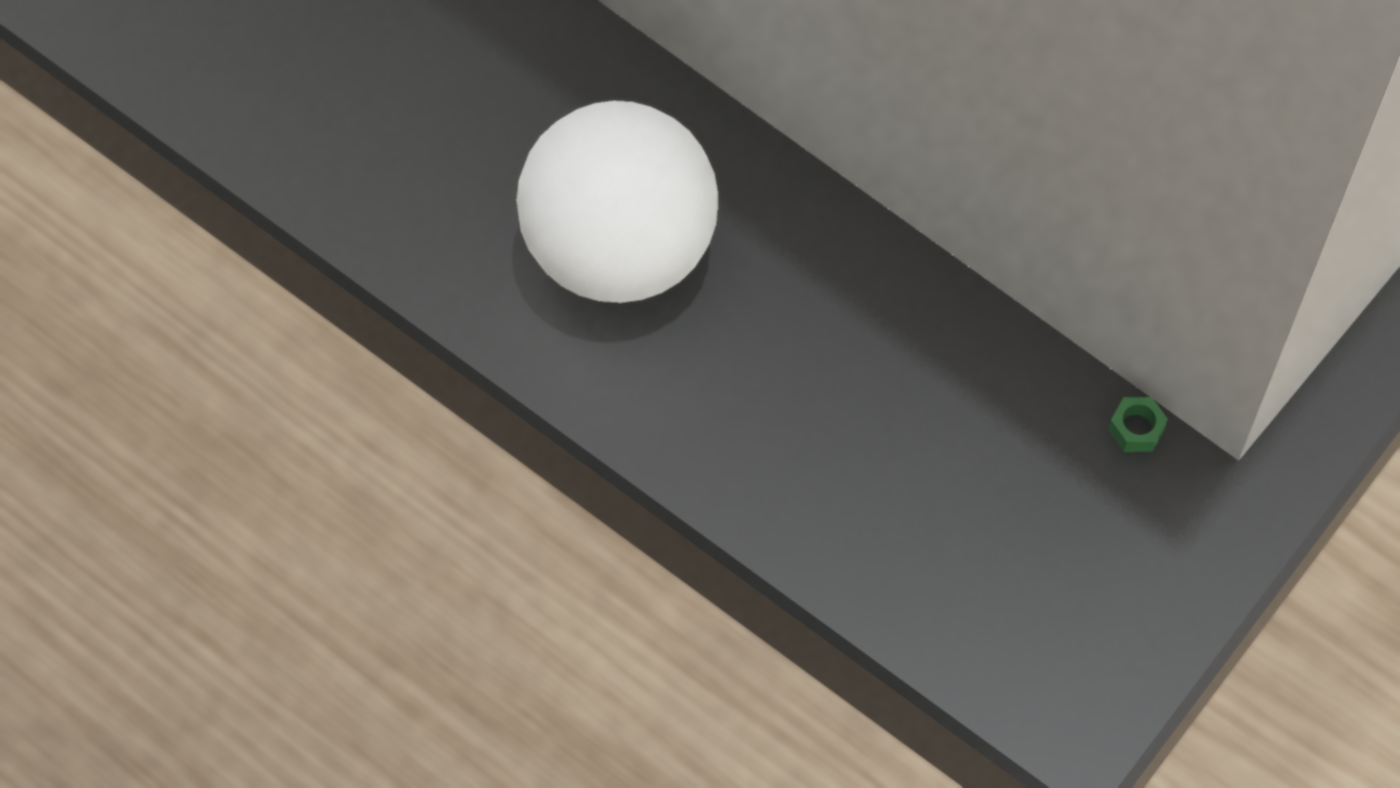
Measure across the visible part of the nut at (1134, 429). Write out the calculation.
True size ≈ 1.2 cm
Edge pixels: (1123, 450), (1152, 398)
Size in pixels = √((1152 - 1123)² + (450 - 398)²) = 60 px
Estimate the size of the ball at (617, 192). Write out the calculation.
True size ≈ 3.9 cm
Edge pixels: (617, 101), (617, 301)
Size in pixels = 301 - 101 = 200 px
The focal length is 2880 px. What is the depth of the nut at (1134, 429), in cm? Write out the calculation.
Distance from the camera = focal length × true size / size in pixels = 2880 × 1.2 / 60 = 57.6 cm
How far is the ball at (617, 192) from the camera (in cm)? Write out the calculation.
Distance from the camera = focal length × true size / size in pixels = 2880 × 3.9 / 200 = 56.2 cm
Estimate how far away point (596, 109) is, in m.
0.563
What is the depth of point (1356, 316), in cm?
58.0
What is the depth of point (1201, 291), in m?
0.528
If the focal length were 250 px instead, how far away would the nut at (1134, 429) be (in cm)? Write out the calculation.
Distance from the camera = focal length × true size / size in pixels = 250 × 1.2 / 60 = 5.0 cm
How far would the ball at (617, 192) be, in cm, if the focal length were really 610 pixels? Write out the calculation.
Distance from the camera = focal length × true size / size in pixels = 610 × 3.9 / 200 = 11.9 cm
